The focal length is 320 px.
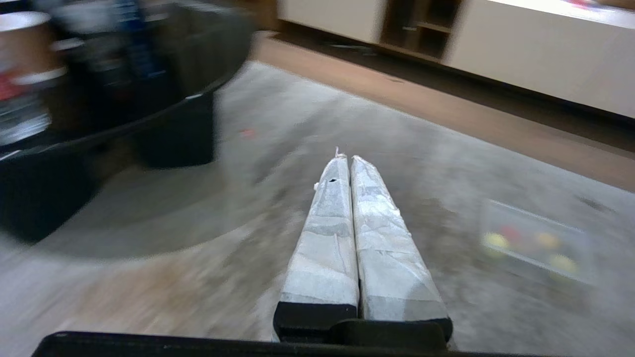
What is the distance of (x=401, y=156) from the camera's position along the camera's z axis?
1.174 m

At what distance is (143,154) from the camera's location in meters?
0.986

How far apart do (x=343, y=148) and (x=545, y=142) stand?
87.2 cm

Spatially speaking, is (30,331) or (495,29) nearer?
(30,331)

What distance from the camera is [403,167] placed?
1134 mm

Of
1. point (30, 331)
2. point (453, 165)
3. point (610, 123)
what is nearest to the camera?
point (30, 331)

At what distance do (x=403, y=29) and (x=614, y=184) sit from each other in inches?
42.49

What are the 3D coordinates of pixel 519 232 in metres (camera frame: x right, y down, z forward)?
(0.572, 0.137, 0.900)

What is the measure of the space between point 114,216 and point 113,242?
0.292ft

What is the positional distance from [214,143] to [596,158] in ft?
4.770

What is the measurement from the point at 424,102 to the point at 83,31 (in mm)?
1272

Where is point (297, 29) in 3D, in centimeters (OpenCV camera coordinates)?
(-11.7, -92.7, 193.1)

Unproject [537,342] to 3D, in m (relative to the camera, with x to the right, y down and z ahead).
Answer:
(0.509, 0.366, 0.737)

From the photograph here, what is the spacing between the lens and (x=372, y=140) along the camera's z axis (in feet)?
4.055

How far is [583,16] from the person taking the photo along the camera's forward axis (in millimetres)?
1209

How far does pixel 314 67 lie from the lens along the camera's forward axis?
1.645 meters

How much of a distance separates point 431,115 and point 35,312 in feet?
4.742

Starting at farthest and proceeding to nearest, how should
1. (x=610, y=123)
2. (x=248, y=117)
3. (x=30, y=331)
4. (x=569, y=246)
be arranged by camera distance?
1. (x=610, y=123)
2. (x=248, y=117)
3. (x=569, y=246)
4. (x=30, y=331)

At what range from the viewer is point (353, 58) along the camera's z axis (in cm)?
174.9

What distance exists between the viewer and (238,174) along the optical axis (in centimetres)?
105.3

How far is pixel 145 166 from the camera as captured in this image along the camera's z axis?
1.043 meters

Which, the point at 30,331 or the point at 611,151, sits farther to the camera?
the point at 611,151

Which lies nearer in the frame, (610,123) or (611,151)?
(611,151)
